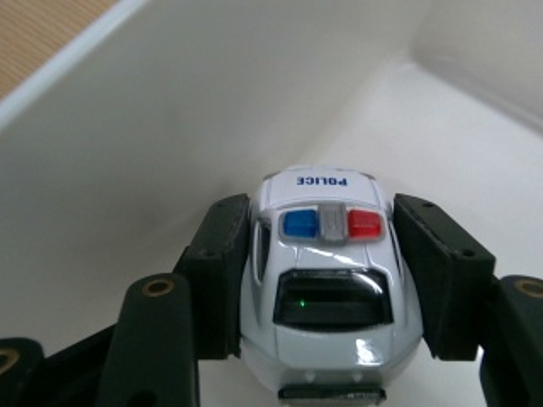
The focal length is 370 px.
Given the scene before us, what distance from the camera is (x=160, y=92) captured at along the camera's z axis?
0.226 feet

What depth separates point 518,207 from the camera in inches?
5.29

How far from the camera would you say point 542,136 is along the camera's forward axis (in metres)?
0.14

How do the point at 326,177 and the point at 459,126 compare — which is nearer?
the point at 326,177

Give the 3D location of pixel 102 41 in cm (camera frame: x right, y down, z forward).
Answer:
(-2.5, -2.4, 5.5)

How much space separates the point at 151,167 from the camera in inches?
3.13

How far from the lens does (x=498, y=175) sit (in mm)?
139

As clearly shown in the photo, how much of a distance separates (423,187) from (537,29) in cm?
6.6

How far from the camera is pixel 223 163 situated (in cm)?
10.1

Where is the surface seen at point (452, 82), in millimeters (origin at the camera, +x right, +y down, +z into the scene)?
(76, -51, 151)

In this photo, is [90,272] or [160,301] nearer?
[160,301]

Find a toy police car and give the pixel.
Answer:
[330, 280]

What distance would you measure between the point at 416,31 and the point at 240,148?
9.5cm

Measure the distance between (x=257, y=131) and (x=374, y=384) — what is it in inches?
2.73

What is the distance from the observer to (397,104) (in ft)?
0.49

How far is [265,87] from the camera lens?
95mm

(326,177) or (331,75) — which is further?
(331,75)

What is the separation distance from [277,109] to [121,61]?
5.4 cm
